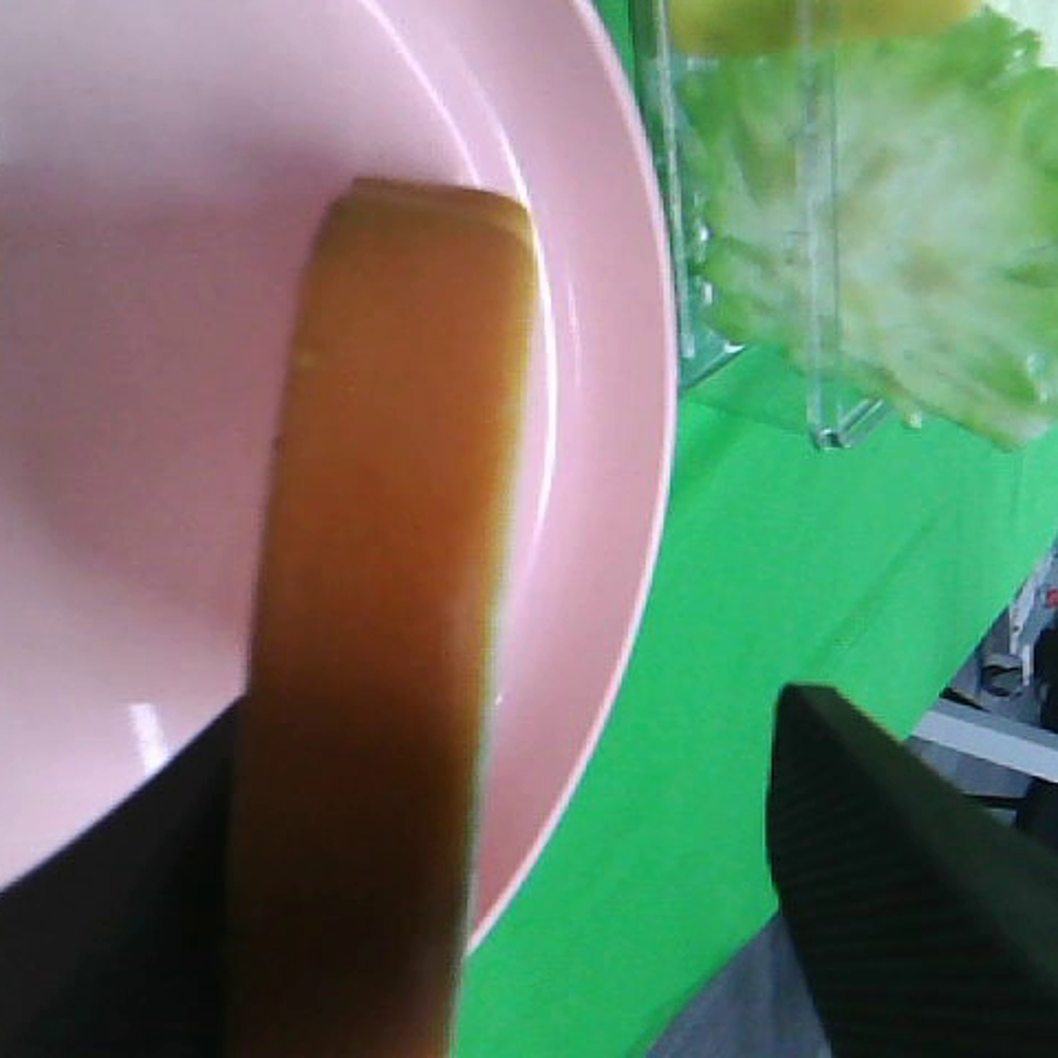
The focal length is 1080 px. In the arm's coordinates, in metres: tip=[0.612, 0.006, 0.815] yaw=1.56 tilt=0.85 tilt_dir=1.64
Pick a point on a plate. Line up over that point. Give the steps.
Plate: at (80, 188)
Going straight down, the gripper lands at: (137, 576)
Gap right in the picture: about -0.002 m
Gap up in the picture: about 0.058 m
Picture right, in the arm's axes = (cos(yaw), sin(yaw)) = (cos(1.56), sin(1.56)) = (0.011, 1.000)
Picture up, in the arm's axes = (-sin(yaw), cos(yaw)) = (-1.000, 0.011)
Move = gap right * picture right + gap up * picture up = -0.002 * (0.011, 1.000) + 0.058 * (-1.000, 0.011) = (-0.058, -0.001) m
Goal = tip + move = (0.612, 0.006) + (-0.058, -0.001) = (0.554, 0.005) m
Length of the move = sqrt((-0.058)^2 + (-0.001)^2) = 0.058 m
Lined up already (within 0.02 m)? 0.058 >= 0.02, so no
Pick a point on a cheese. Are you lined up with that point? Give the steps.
Cheese: at (404, 397)
Going straight down, the gripper lands at: (137, 576)
Gap right in the picture: about -0.031 m, ignoring height (the point only appears right of the landing spot because of the viewpoint)
Gap up in the picture: about 0.049 m
Picture right, in the arm's axes = (cos(yaw), sin(yaw)) = (cos(1.56), sin(1.56)) = (0.011, 1.000)
Picture up, in the arm's axes = (-sin(yaw), cos(yaw)) = (-1.000, 0.011)
Move = gap right * picture right + gap up * picture up = -0.031 * (0.011, 1.000) + 0.049 * (-1.000, 0.011) = (-0.049, -0.030) m
Goal = tip + move = (0.612, 0.006) + (-0.049, -0.030) = (0.563, -0.024) m
Length of the move = sqrt((-0.049)^2 + (-0.030)^2) = 0.057 m
Lined up (within 0.02 m)? 0.057 >= 0.02, so no
